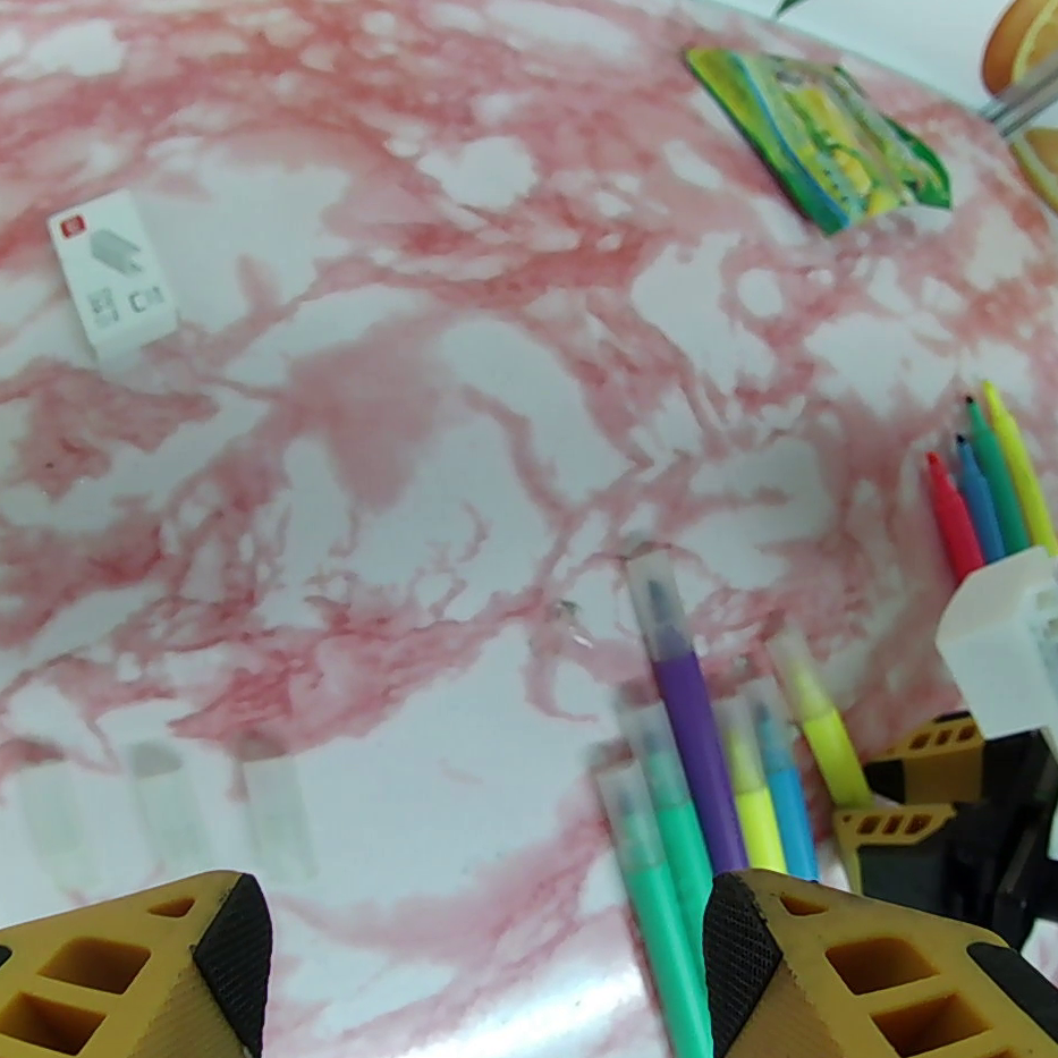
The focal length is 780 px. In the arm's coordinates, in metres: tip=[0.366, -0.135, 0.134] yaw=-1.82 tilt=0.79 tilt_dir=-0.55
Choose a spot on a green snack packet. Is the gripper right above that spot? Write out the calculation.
Green snack packet: at (845, 161)
Going straight down, the gripper lands at: (311, 808)
Offset right in the picture: about 0.249 m
Offset up in the picture: about 0.303 m
Picture right, in the arm's axes = (cos(yaw), sin(yaw)) = (cos(-1.82), sin(-1.82)) = (-0.247, -0.969)
Picture up, in the arm's axes = (-sin(yaw), cos(yaw)) = (0.969, -0.247)
Move = offset right * picture right + offset up * picture up = 0.249 * (-0.247, -0.969) + 0.303 * (0.969, -0.247) = (0.232, -0.316) m
Goal = tip + move = (0.366, -0.135) + (0.232, -0.316) = (0.598, -0.451) m
Distance to move = sqrt(0.232^2 + (-0.316)^2) = 0.392 m
Lined up (within 0.02 m)? 0.392 >= 0.02, so no
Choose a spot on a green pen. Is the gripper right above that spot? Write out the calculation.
Green pen: at (623, 783)
Going straight down, the gripper lands at: (311, 808)
Offset right in the picture: about 0.097 m
Offset up in the picture: about 0.006 m
Picture right, in the arm's axes = (cos(yaw), sin(yaw)) = (cos(-1.82), sin(-1.82)) = (-0.247, -0.969)
Picture up, in the arm's axes = (-sin(yaw), cos(yaw)) = (0.969, -0.247)
Move = offset right * picture right + offset up * picture up = 0.097 * (-0.247, -0.969) + 0.006 * (0.969, -0.247) = (-0.018, -0.095) m
Goal = tip + move = (0.366, -0.135) + (-0.018, -0.095) = (0.348, -0.230) m
Distance to move = sqrt((-0.018)^2 + (-0.095)^2) = 0.097 m
Lined up (within 0.02 m)? 0.097 >= 0.02, so no
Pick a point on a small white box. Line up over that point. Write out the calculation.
Small white box: at (124, 298)
Going straight down, the gripper lands at: (311, 808)
Offset right in the picture: about -0.070 m
Offset up in the picture: about 0.147 m
Picture right, in the arm's axes = (cos(yaw), sin(yaw)) = (cos(-1.82), sin(-1.82)) = (-0.247, -0.969)
Picture up, in the arm's axes = (-sin(yaw), cos(yaw)) = (0.969, -0.247)
Move = offset right * picture right + offset up * picture up = -0.070 * (-0.247, -0.969) + 0.147 * (0.969, -0.247) = (0.160, 0.032) m
Goal = tip + move = (0.366, -0.135) + (0.160, 0.032) = (0.526, -0.103) m
Distance to move = sqrt(0.160^2 + 0.032^2) = 0.163 m
Lined up to begin with (within 0.02 m)? 0.163 >= 0.02, so no
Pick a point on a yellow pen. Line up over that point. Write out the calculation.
Yellow pen: at (1021, 467)
Going straight down, the gripper lands at: (311, 808)
Offset right in the picture: about 0.377 m
Offset up in the picture: about 0.151 m
Picture right, in the arm's axes = (cos(yaw), sin(yaw)) = (cos(-1.82), sin(-1.82)) = (-0.247, -0.969)
Picture up, in the arm's axes = (-sin(yaw), cos(yaw)) = (0.969, -0.247)
Move = offset right * picture right + offset up * picture up = 0.377 * (-0.247, -0.969) + 0.151 * (0.969, -0.247) = (0.053, -0.403) m
Goal = tip + move = (0.366, -0.135) + (0.053, -0.403) = (0.419, -0.538) m
Distance to move = sqrt(0.053^2 + (-0.403)^2) = 0.406 m
Lined up to begin with (within 0.02 m)? 0.406 >= 0.02, so no
